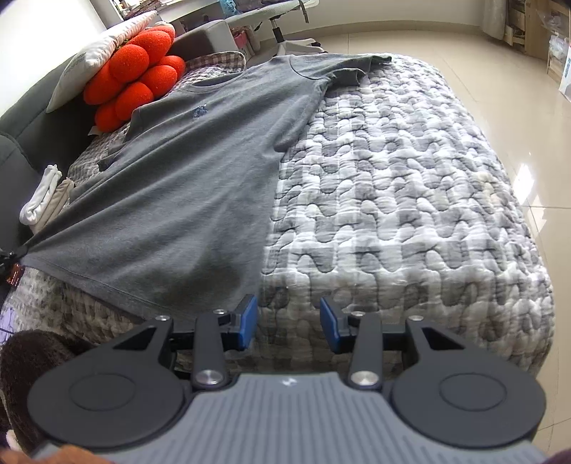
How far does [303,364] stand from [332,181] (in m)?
0.160

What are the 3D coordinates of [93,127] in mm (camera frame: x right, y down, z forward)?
(-720, -407, 732)

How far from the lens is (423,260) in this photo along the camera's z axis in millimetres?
169

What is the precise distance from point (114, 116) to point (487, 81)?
1677 millimetres

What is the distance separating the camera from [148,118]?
0.475 meters

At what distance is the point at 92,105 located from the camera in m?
0.714

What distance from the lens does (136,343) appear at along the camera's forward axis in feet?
0.242

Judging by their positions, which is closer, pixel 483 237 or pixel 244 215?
pixel 483 237

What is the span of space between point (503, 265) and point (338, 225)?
13.9 centimetres

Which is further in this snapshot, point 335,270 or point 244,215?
point 244,215

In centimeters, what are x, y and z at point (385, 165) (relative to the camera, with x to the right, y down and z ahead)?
(9.2, -6.6, 22.8)

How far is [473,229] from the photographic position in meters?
0.168

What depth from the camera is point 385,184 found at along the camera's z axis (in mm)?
215

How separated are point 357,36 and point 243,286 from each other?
7.273 feet

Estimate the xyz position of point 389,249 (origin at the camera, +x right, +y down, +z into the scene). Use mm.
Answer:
(74, 9, 182)

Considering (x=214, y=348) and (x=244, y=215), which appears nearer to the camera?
(x=214, y=348)

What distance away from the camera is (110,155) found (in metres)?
0.464

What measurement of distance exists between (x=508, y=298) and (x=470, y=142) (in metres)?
0.170

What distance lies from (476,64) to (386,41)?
69.0 cm

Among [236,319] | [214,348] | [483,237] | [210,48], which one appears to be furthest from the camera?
[210,48]

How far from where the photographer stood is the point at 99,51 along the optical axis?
48.5 centimetres

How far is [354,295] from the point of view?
0.580 ft

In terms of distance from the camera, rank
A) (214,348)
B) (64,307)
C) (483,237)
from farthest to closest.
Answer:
(64,307) → (483,237) → (214,348)
